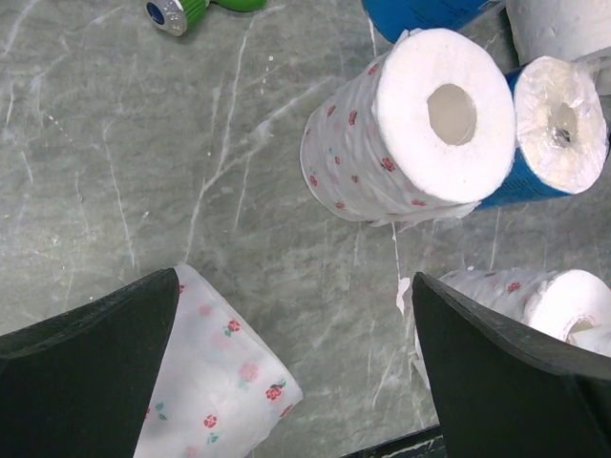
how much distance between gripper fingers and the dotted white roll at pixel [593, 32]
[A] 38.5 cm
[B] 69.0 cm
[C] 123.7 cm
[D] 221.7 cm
[A]
